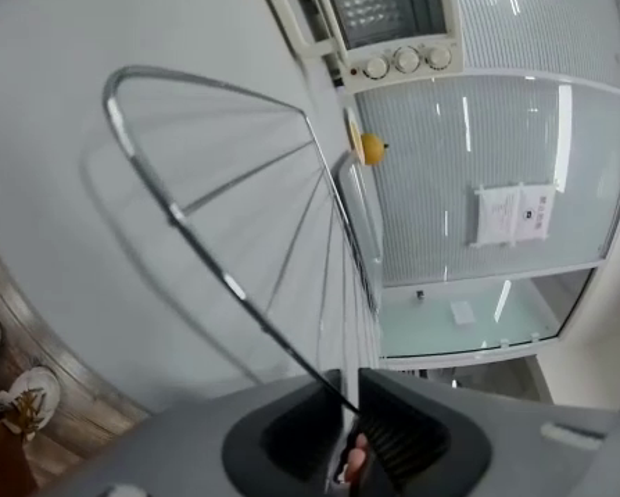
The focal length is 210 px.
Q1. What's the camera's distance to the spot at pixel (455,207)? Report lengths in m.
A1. Approximately 0.865 m

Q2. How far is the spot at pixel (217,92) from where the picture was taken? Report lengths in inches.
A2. Approximately 3.8 in

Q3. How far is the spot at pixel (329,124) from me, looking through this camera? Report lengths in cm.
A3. Approximately 30.2 cm

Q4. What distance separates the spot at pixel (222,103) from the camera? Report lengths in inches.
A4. Approximately 4.0 in

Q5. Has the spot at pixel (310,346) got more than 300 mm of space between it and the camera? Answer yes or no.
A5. No

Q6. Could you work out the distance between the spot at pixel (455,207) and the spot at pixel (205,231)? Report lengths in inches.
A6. Approximately 43.1 in

